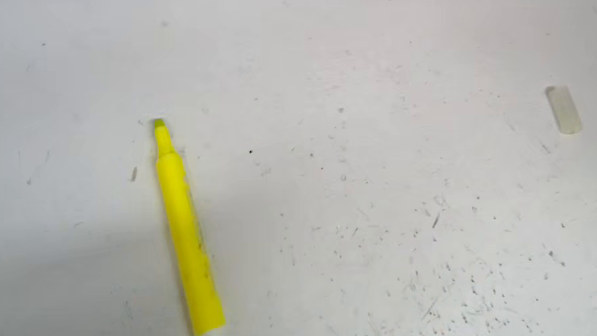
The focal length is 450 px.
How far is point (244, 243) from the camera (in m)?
0.259
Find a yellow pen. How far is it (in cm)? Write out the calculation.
Location: (188, 242)
Endpoints: (161, 120), (210, 331)
Apparent size = √((210 − 161)² + (331 − 120)²) = 217 px
True size ≈ 11.6 cm
Depth = focal length × true size ÷ apparent size = 450 × 11.6 ÷ 217 = 24.1 cm
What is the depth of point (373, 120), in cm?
32.5
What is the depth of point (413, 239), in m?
0.289
